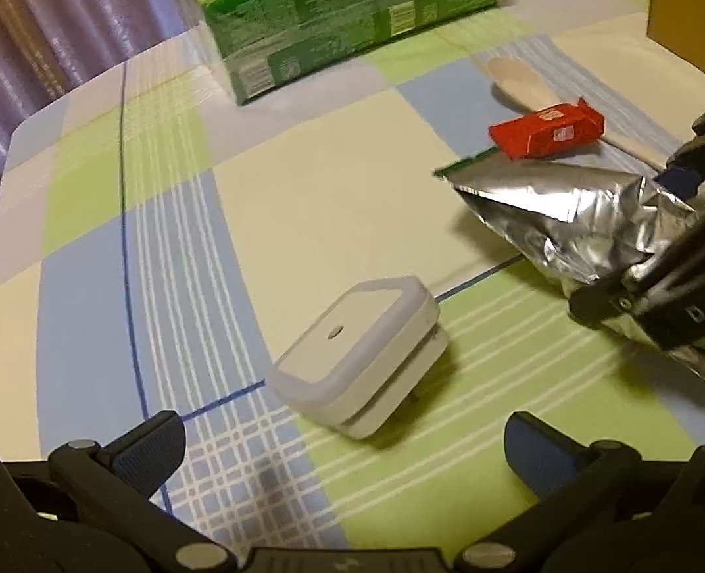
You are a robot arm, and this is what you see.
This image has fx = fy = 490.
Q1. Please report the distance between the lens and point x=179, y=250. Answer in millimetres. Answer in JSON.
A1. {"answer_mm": 286}

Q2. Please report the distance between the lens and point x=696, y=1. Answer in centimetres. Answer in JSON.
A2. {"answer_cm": 26.4}

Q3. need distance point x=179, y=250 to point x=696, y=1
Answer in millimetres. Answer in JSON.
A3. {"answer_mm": 425}

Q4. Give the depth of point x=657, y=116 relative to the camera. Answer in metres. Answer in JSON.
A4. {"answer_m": 0.280}

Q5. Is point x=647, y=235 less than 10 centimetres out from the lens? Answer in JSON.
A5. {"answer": false}

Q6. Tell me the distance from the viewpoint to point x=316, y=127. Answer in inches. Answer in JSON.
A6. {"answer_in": 12.9}

